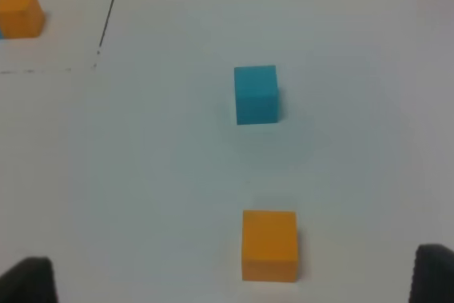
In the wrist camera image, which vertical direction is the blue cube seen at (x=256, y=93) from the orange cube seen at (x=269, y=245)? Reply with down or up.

Up.

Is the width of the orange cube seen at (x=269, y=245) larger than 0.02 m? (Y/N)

Y.

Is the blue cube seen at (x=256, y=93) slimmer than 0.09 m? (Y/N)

Y.

